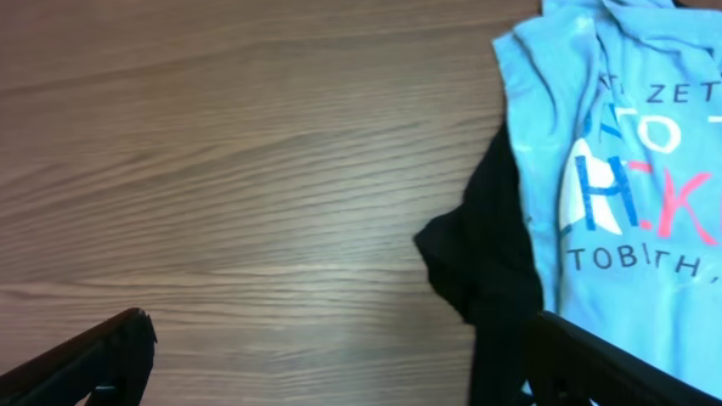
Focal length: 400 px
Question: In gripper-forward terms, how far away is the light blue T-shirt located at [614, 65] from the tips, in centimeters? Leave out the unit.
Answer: 24.7

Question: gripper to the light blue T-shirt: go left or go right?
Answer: right

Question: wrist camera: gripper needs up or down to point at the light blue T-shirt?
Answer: up

